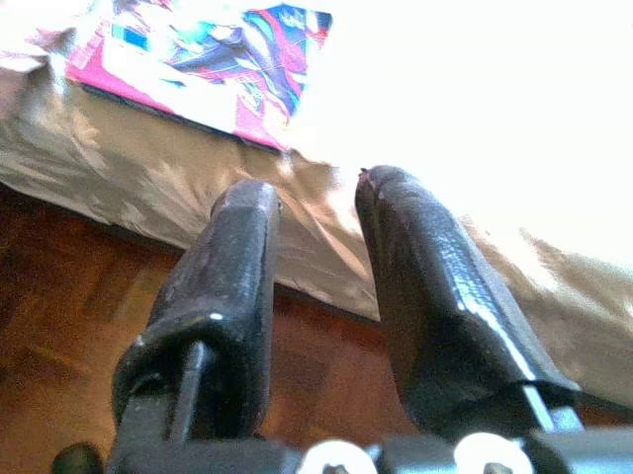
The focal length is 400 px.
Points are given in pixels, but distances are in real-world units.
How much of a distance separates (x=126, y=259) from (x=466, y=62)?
2.467 feet

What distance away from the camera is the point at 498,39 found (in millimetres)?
390

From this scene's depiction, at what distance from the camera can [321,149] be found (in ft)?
1.146

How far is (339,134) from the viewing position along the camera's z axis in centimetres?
35.4

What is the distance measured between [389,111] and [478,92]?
0.291 feet

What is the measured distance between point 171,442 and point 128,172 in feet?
1.308

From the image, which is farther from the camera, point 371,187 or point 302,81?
point 302,81

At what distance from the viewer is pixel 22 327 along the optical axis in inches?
33.10

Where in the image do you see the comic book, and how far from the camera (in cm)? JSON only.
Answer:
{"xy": [198, 59], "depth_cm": 36.0}

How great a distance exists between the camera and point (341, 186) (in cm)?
35.4

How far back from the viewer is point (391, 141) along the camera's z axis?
356 mm

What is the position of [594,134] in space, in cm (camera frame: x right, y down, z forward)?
(25.8, -9.0, 36.1)

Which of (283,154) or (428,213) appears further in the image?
(283,154)

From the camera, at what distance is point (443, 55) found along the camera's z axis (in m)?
0.383

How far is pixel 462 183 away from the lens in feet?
1.140

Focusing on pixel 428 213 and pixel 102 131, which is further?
pixel 102 131

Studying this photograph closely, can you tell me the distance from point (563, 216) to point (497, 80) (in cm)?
14.2

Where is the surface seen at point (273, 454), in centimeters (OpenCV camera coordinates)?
(-0.5, 2.8, 5.1)
